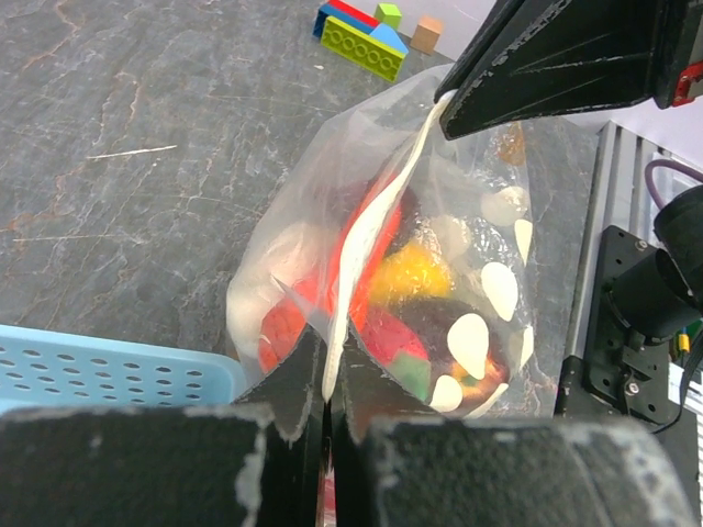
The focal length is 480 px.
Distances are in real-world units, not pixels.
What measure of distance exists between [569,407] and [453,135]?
9.98 inches

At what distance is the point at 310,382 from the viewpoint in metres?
0.09

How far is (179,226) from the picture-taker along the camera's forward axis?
0.35 m

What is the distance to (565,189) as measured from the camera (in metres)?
0.52

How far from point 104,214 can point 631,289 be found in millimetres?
422

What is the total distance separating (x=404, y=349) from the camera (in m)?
0.18

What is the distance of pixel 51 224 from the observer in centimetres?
32.5

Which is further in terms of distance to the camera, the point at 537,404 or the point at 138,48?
the point at 138,48

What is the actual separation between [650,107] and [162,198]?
58.7 cm

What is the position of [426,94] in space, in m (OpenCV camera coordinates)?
(0.036, -0.080, 0.228)

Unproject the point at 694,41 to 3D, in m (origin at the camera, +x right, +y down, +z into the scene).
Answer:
(0.111, -0.072, 0.156)

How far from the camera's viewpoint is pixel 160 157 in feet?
1.27

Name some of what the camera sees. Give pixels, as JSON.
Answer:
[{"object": "zipper", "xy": [363, 230]}]

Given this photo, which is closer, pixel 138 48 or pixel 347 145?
pixel 347 145

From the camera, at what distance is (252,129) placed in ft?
1.42

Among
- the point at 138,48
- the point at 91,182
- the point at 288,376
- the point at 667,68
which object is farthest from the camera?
the point at 138,48

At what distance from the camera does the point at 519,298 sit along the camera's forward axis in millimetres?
219

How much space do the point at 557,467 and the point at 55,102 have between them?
1.521ft
